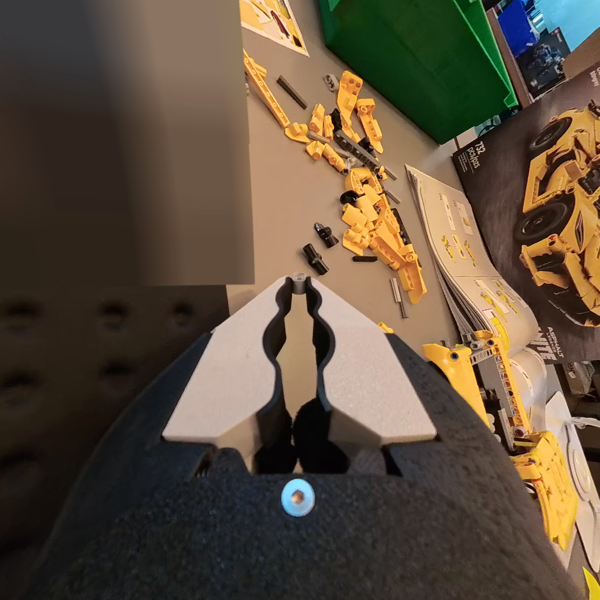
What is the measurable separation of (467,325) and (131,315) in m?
0.321

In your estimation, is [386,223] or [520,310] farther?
[520,310]

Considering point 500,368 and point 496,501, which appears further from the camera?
point 500,368

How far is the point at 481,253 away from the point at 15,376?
20.48 inches

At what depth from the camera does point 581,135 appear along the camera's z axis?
1.212ft

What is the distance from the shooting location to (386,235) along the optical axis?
25.8 cm

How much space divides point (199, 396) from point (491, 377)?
0.905 feet

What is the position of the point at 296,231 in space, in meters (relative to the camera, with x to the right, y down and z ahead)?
(-0.002, -0.050, 0.200)

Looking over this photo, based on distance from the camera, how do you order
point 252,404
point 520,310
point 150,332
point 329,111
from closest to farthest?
point 252,404 → point 150,332 → point 329,111 → point 520,310

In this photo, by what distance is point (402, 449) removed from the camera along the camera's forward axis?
0.196 feet

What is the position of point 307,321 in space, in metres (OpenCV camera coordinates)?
(0.005, 0.014, 0.182)

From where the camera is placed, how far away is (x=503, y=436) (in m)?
0.218

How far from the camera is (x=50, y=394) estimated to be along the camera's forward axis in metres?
0.084

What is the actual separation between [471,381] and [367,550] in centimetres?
19.7

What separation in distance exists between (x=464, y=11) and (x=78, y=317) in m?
0.681

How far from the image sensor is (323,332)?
9.9cm

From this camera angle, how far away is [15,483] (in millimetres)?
75

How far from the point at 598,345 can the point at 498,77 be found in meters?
0.387

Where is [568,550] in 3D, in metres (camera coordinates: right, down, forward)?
(0.342, 0.318, 0.333)

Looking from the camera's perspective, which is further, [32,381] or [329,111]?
[329,111]

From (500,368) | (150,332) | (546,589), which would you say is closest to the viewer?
(546,589)

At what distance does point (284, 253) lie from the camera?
0.187 m

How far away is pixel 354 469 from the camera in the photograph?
5.6cm
